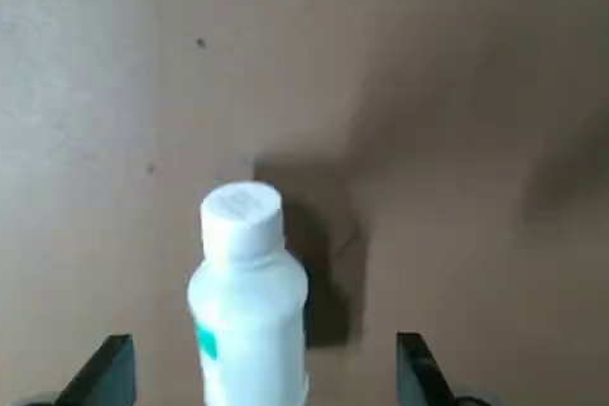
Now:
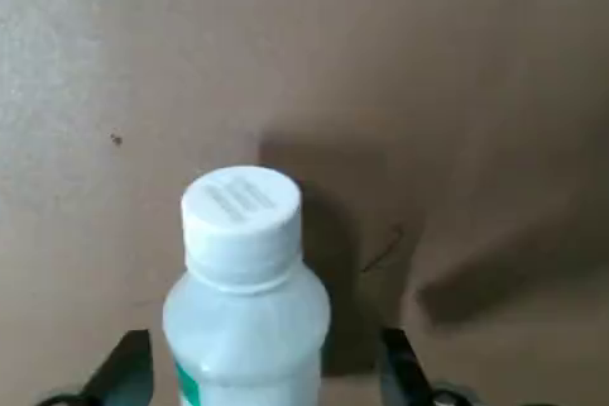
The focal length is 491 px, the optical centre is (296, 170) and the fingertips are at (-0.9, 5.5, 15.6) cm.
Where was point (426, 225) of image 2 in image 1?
[376, 222]
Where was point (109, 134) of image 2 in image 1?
[144, 165]
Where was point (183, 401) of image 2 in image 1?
[203, 356]
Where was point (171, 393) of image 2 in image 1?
[192, 354]
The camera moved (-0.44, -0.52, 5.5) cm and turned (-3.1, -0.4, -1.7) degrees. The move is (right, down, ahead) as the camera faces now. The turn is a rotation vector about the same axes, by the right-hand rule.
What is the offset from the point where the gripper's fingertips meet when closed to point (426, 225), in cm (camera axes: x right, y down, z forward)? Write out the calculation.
In image 1: (376, 222)
Lens distortion: small
With the camera's turn undone = (376, 222) rotated by (3.1, 0.4, 1.7) degrees = (378, 198)
Disparity in x = 378 − 426 = -48 px
Pixels from centre = 378 − 296 = 82 px
Depth = (focal length × move right − pixels from centre × move ahead) / disparity = (491 × (-0.44) − 82 × 5.5) / (-48) = (-216.04 − 451) / (-48) = -667.04 / (-48) = 13.9 cm
Right of the camera = (x − centre x) × depth / focal length = (426 − 296) × 13.9 / 491 = 3.7 cm
Down from the camera = (y − centre y) × depth / focal length = (225 − 170) × 13.9 / 491 = 1.6 cm
From the fingertips = (right, down, depth) − fingertips = (3.7, 1.6, 13.9) − (-0.9, 5.5, 15.6) = (4.6, -3.9, -1.7) cm
Between the fingers? no
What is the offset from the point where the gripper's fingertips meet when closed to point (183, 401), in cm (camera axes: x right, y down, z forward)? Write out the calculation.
In image 1: (203, 356)
Lens distortion: small
With the camera's turn undone = (203, 356) rotated by (3.1, 0.4, 1.7) degrees = (203, 323)
Disparity in y = 323 − 401 = -78 px
Pixels from centre = 323 − 170 = 153 px
Depth = (focal length × move down − pixels from centre × move ahead) / disparity = (491 × (-0.52) − 153 × 5.5) / (-78) = (-255.32 − 841.5) / (-78) = -1096.82 / (-78) = 14.1 cm
Right of the camera = (x − centre x) × depth / focal length = (183 − 296) × 14.1 / 491 = -3.2 cm
Down from the camera = (y − centre y) × depth / focal length = (401 − 170) × 14.1 / 491 = 6.6 cm
From the fingertips = (right, down, depth) − fingertips = (-3.2, 6.6, 14.1) − (-0.9, 5.5, 15.6) = (-2.3, 1.1, -1.5) cm
Between the fingers? maybe
